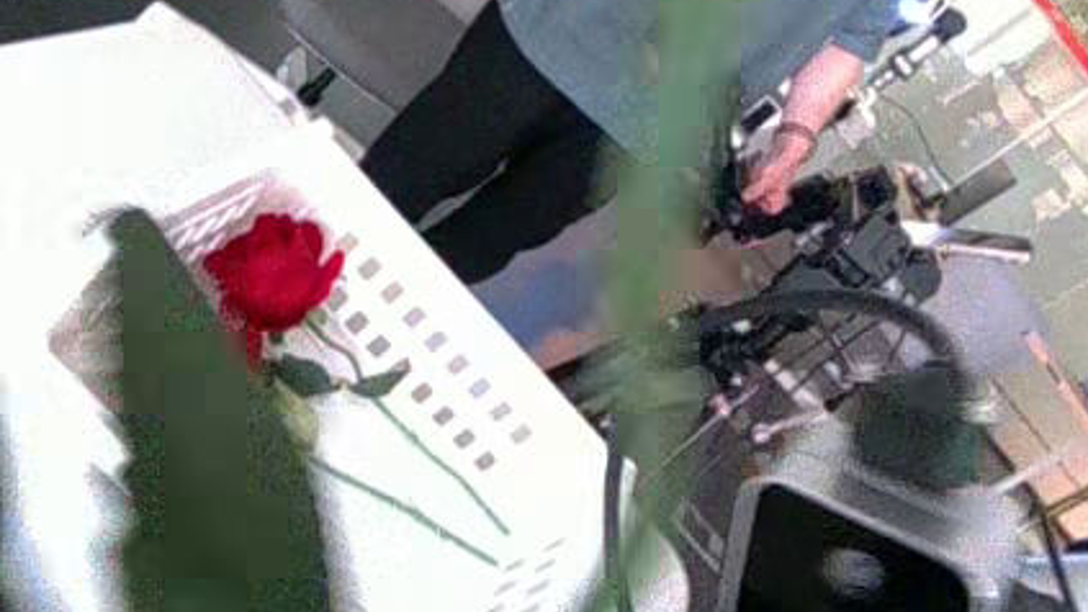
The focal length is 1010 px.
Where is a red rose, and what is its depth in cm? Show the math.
Location: (268, 276)
Endpoints: (234, 240), (305, 317)
Size in pixels = sqrt((305 - 234)^2 + (317 - 240)^2) = 105 px
True size: about 7.5 cm
Distance from the camera = focal length * true size / size in pixels = 1010 * 7.5 / 105 = 72.1 cm
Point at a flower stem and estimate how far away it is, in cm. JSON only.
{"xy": [474, 554], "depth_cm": 75.9}
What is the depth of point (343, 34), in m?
1.79
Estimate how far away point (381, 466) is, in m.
0.74
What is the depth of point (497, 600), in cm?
72.2
